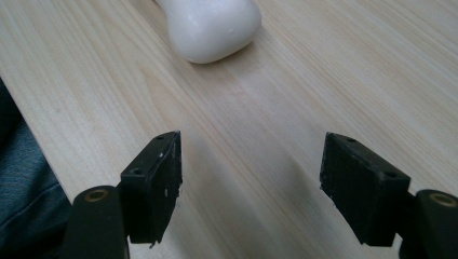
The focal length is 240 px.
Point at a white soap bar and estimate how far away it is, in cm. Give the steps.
Location: (214, 26)
Edge pixels: (169, 31), (256, 31)
Span in the image = 256 - 169 = 87 px
Real span ~ 4.6 cm
Distance = focal length * real span / span in the image = 240 * 4.6 / 87 = 12.7 cm
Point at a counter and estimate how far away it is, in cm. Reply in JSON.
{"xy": [323, 81], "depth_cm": 14.2}
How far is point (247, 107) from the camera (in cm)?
13.6
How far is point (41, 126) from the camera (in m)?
0.13
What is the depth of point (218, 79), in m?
0.14
